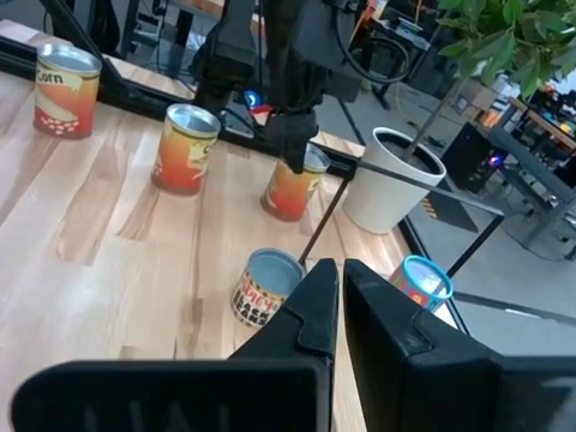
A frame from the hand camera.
the point at (504,247) observed depth: 113 in
camera range to the point at (61,192): 18 in
camera range to the point at (255,299): 15 in
lens-to-point at (130,136) distance: 23 in
point-to-point distance the point at (61,192)–the point at (130,136): 7 in
